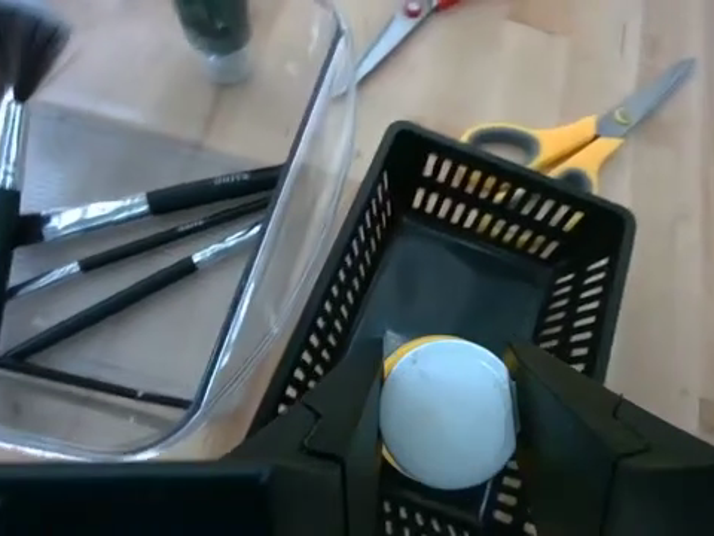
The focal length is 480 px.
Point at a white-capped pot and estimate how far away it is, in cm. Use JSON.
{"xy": [442, 414], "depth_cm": 8.9}
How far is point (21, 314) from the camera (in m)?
0.207
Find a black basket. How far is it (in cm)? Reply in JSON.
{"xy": [494, 253], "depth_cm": 24.6}
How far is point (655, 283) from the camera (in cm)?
25.6
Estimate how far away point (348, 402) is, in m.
0.073
